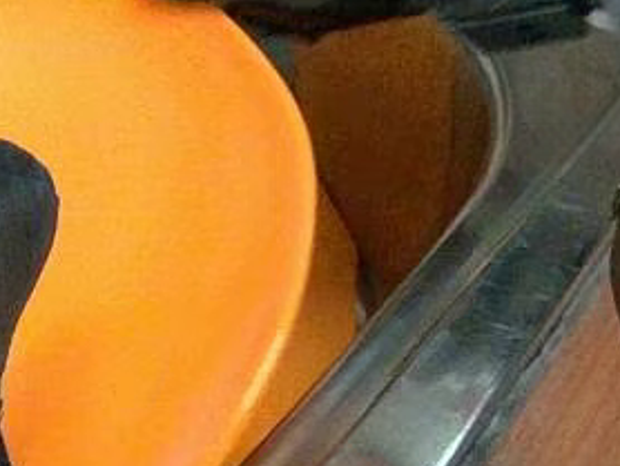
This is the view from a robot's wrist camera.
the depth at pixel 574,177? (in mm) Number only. 234
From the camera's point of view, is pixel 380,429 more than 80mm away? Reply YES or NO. YES
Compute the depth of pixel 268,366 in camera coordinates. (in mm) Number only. 159
